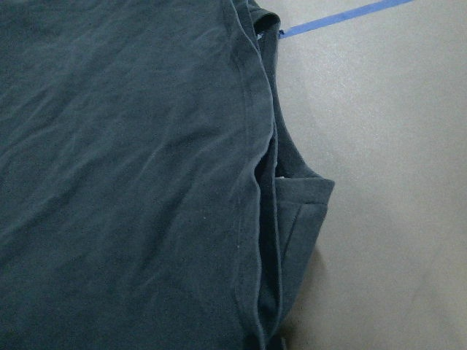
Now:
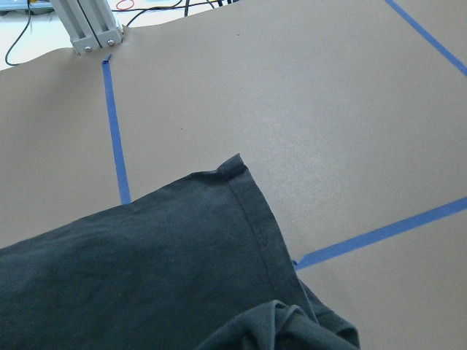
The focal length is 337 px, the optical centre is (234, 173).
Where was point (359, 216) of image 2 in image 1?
out of view
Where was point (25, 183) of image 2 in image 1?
out of view
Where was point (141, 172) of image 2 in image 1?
out of view
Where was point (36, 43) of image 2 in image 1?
out of view
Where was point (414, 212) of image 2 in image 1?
out of view
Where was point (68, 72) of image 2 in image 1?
out of view
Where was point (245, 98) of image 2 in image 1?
out of view
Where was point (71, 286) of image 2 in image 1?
[94, 50]
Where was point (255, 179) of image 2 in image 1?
out of view
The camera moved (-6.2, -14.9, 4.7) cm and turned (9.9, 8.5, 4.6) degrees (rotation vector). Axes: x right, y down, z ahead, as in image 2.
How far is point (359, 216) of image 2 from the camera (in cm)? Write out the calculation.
Same point in image 1: out of view, so can't triangulate
Depth by eye ≈ 29.7 cm
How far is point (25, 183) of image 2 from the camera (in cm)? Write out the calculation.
Same point in image 1: out of view, so can't triangulate
Depth by eye ≈ 36.2 cm
